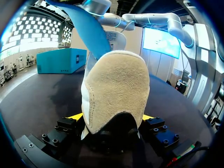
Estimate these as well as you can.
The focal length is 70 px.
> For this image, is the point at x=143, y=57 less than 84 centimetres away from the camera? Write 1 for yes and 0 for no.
0
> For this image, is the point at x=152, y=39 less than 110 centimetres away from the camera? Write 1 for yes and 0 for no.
0
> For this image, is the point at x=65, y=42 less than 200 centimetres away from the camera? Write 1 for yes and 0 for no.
0
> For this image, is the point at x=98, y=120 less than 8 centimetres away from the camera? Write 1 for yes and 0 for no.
1
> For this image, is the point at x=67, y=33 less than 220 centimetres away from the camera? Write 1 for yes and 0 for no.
0
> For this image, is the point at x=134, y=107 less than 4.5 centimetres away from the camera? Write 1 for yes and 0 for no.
0
